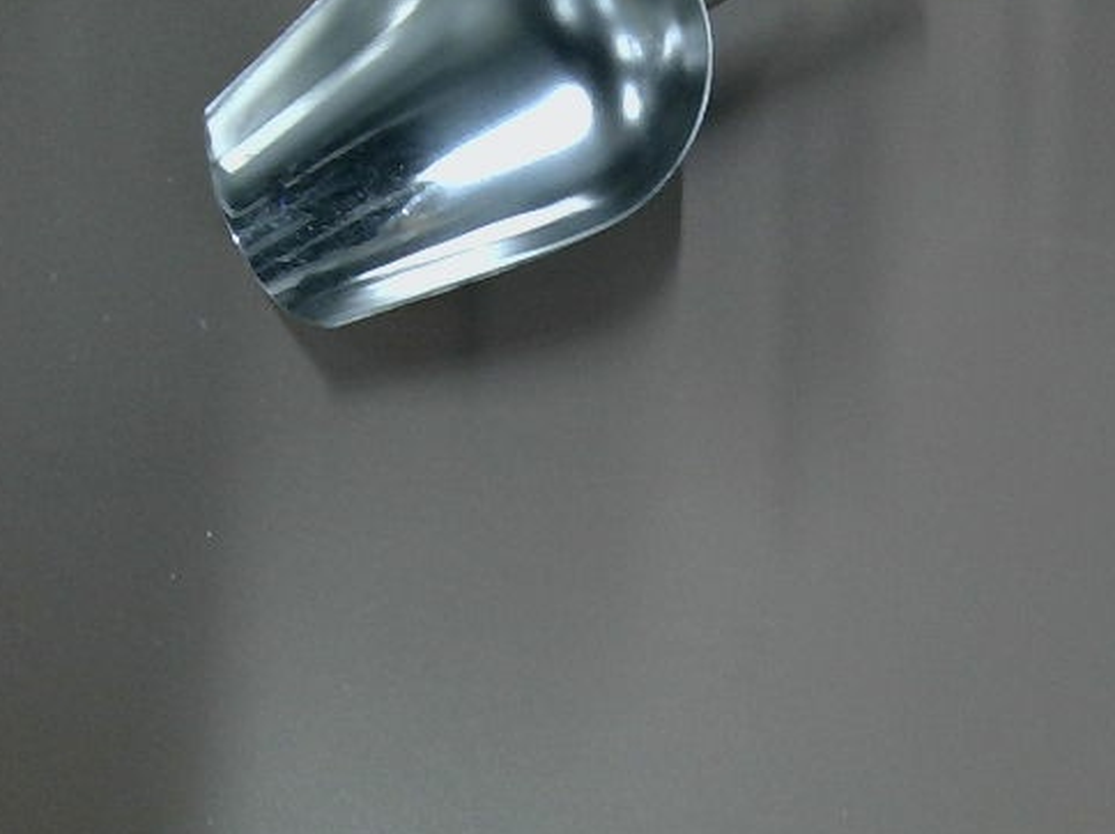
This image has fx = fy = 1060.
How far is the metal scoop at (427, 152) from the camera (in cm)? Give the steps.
Real size: about 13.1 cm
Endpoints: (210, 152), (683, 152)
Apparent size = 683 - 210 = 473 px
Distance from the camera = focal length * real size / apparent size = 1060 * 13.1 / 473 = 29.4 cm
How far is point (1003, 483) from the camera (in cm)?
35.3
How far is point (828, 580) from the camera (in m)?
0.346
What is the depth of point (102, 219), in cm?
31.3
